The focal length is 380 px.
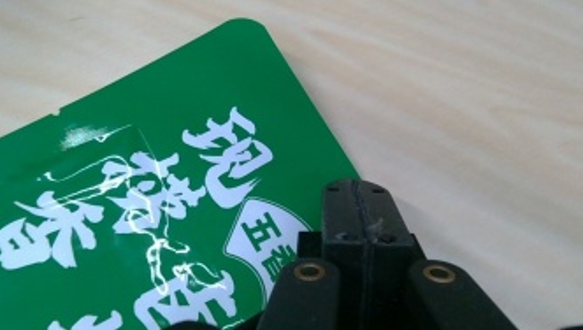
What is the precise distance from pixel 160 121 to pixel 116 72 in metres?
0.034

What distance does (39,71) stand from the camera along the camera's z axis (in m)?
0.150

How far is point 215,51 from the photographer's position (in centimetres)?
15.0

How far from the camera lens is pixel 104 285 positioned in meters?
0.117

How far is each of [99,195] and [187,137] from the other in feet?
0.111

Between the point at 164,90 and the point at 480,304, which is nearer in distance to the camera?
the point at 480,304

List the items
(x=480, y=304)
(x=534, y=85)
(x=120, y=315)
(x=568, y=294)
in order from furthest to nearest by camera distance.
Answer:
(x=534, y=85) > (x=568, y=294) > (x=120, y=315) > (x=480, y=304)

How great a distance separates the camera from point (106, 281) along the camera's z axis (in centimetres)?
11.7

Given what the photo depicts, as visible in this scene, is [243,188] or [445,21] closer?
[243,188]

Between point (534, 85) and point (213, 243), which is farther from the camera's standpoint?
point (534, 85)

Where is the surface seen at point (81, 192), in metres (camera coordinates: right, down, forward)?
(-0.068, 0.009, 0.128)

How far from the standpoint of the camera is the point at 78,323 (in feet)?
0.371

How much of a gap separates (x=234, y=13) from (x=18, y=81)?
0.087 meters

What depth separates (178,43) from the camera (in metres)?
0.161

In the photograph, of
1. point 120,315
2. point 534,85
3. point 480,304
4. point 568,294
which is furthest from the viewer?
point 534,85

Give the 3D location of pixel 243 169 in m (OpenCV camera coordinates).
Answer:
(-0.016, 0.002, 0.134)

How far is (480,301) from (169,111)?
0.116m

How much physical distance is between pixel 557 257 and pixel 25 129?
7.93 inches

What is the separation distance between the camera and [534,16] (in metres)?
0.181

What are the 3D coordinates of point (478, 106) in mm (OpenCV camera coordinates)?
(82, -26, 164)

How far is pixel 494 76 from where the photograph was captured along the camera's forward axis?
169mm

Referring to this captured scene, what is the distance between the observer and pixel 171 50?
0.523 feet

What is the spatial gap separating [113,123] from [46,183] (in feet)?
0.093
